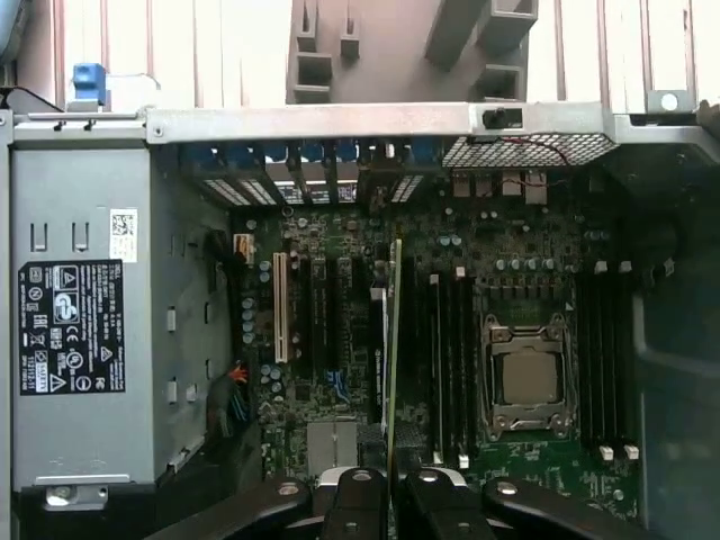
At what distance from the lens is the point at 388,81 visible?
381 mm

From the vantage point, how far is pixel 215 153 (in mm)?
249

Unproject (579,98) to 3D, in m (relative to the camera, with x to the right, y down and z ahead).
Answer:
(0.195, -0.157, 0.388)

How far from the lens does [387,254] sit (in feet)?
1.198

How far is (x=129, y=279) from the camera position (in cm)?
21.6

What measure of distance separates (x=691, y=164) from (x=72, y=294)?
13.62 inches

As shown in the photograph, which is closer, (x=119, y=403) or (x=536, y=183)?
(x=119, y=403)

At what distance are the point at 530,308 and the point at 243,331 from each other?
0.772ft

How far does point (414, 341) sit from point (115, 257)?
0.229 metres

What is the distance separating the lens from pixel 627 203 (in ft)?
1.206

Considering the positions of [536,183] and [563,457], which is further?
[563,457]

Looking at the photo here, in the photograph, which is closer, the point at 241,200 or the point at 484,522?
the point at 484,522

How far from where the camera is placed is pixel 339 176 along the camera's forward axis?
28.4 centimetres

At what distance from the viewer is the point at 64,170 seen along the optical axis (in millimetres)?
214

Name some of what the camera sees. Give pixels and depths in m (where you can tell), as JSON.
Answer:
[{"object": "socket", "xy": [527, 372], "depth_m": 0.359}, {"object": "ram", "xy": [395, 336]}]

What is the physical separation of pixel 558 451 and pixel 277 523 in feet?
1.106

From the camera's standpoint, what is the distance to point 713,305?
0.292 m

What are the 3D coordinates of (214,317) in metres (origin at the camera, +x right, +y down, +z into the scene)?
(-0.103, 0.029, 0.318)
